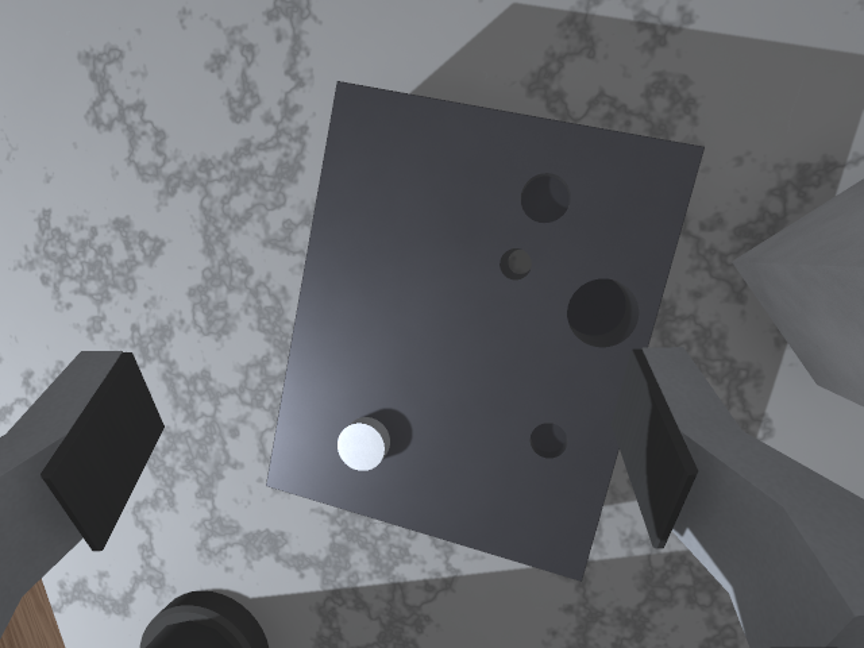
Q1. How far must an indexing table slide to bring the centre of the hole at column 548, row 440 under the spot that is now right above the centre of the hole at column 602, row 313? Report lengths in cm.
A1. 6.4 cm.

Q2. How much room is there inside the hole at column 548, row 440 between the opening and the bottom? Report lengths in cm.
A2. 0.9 cm.

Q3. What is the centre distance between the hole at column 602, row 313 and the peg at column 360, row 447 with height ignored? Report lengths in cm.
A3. 12.8 cm.

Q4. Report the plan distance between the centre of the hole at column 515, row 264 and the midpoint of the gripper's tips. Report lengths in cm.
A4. 3.1 cm.

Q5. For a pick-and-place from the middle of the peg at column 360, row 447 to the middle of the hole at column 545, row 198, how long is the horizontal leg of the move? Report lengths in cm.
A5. 14.3 cm.

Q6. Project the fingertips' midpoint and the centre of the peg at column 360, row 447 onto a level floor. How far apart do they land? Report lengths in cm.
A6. 8.2 cm.

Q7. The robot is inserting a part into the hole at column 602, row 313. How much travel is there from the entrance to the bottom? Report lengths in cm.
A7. 3.7 cm.

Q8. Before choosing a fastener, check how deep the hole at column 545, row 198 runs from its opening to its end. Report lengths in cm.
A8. 1.1 cm.

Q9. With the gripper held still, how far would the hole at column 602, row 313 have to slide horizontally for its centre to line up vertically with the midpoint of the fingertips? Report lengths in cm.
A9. 5.9 cm.

